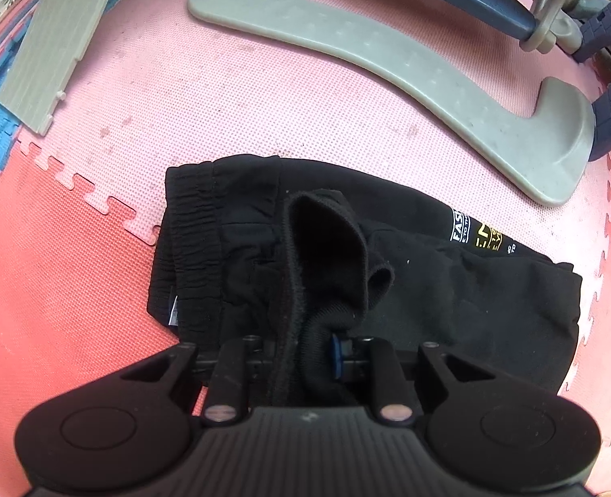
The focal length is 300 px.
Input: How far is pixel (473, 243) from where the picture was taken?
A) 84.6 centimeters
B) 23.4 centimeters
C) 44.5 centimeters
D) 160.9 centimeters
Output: B) 23.4 centimeters
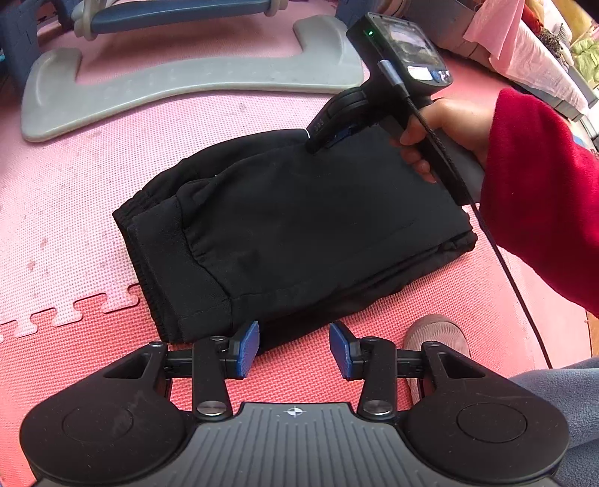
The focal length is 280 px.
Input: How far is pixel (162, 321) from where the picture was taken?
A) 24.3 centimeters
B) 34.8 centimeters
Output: A) 24.3 centimeters
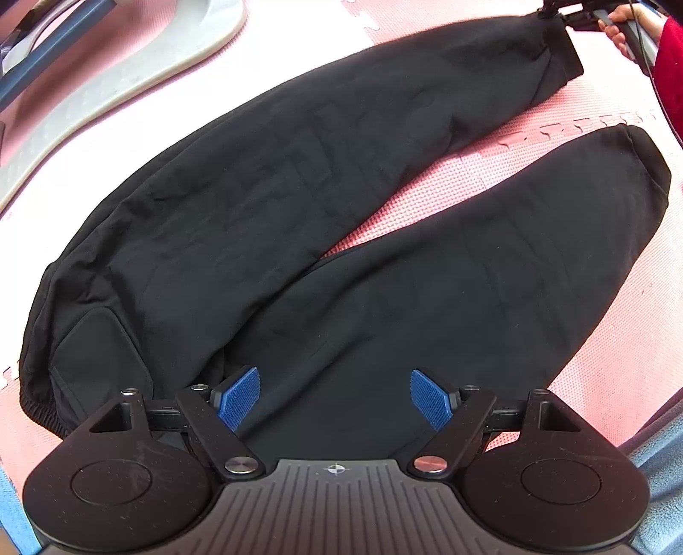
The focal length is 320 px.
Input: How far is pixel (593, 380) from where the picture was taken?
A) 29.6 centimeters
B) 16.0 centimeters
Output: A) 29.6 centimeters
